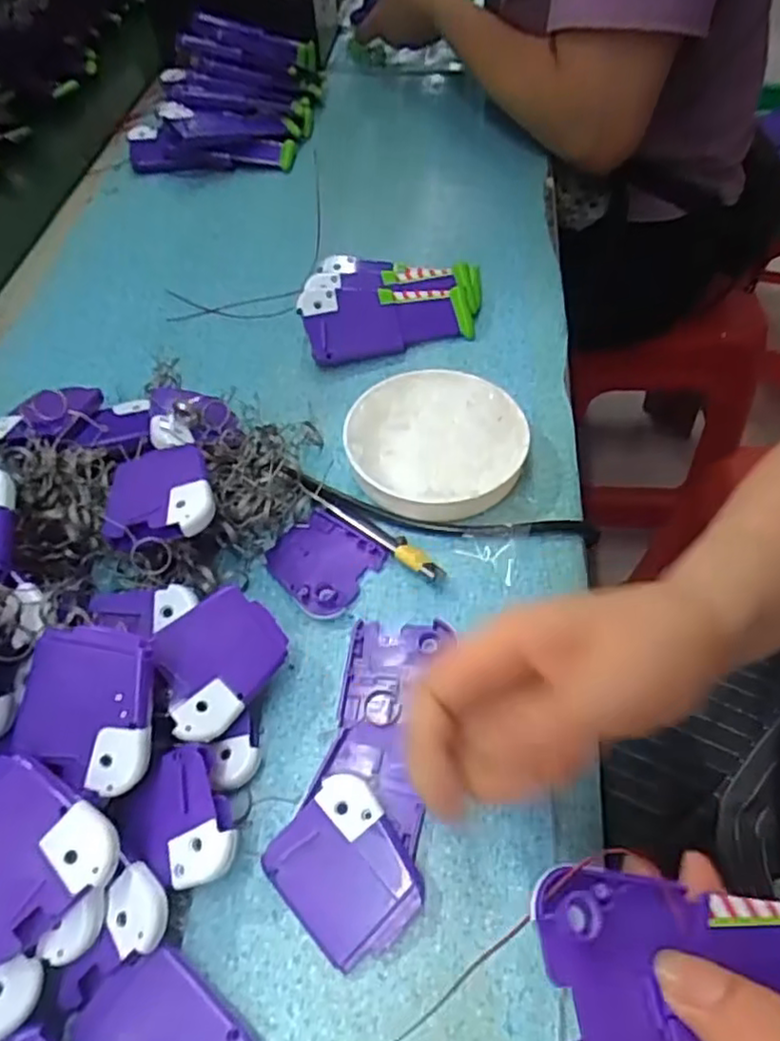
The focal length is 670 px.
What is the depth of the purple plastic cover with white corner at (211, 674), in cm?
30.5
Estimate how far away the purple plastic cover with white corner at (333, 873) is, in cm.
27.8
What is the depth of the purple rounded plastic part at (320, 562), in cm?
36.9
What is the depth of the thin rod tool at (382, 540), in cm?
37.5
